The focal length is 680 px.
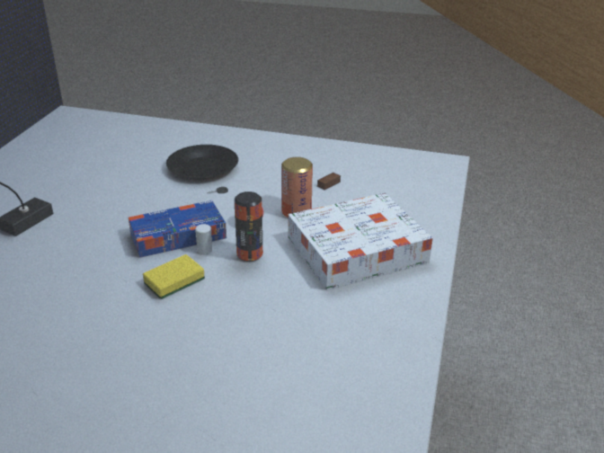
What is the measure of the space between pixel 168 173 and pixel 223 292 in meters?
0.487

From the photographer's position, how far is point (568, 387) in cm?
216.6

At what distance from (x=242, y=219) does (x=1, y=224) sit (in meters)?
0.532

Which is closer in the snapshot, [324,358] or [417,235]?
[324,358]

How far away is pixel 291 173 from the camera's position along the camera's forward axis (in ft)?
4.569

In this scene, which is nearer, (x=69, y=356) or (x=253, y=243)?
(x=69, y=356)

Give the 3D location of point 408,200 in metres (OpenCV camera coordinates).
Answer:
(0.238, -0.057, 1.530)

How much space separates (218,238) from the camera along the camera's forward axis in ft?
4.550

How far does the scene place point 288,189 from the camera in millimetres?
1418

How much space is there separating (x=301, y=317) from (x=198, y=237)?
11.03 inches

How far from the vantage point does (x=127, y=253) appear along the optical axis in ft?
4.412

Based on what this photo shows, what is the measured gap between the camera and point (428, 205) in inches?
59.63

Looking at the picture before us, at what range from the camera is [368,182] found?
159.5 centimetres

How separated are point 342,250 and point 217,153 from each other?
563mm

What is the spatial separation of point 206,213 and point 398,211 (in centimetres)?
39.5

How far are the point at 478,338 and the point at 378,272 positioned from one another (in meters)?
1.189

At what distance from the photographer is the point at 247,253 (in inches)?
51.70

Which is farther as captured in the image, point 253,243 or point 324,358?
point 253,243

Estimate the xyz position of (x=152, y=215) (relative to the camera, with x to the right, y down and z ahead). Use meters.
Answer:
(-0.310, -0.023, 1.391)

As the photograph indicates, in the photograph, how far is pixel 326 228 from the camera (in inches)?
52.06

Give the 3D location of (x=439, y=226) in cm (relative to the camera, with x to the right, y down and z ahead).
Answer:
(28.9, -0.1, 144.5)
